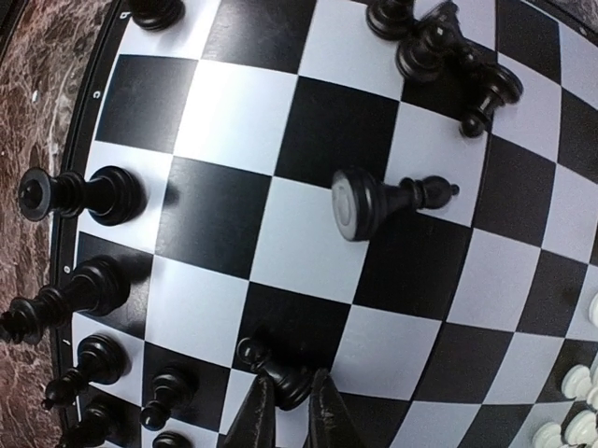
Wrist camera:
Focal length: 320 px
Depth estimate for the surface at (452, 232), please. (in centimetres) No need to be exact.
9 centimetres.

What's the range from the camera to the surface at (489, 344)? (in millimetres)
93 millimetres.

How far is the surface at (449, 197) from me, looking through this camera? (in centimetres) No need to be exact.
8 centimetres.

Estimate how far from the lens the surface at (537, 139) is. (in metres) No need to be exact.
0.09 metres.

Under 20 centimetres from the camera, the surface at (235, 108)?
Yes.

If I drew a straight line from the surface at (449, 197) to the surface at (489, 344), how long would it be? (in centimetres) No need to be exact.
6 centimetres.

